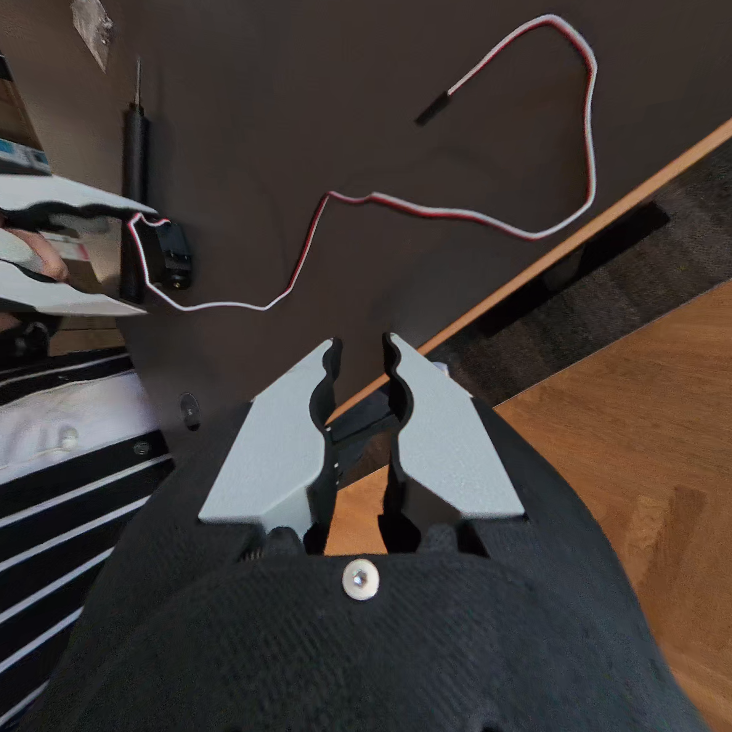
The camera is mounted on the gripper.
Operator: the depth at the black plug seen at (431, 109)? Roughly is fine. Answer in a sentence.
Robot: I'd estimate 132mm.
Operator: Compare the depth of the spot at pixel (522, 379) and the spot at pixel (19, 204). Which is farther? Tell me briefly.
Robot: The spot at pixel (522, 379).
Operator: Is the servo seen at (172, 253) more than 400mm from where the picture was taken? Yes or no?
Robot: No.
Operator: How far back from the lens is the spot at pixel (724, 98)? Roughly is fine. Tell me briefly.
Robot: Estimated at 88mm.
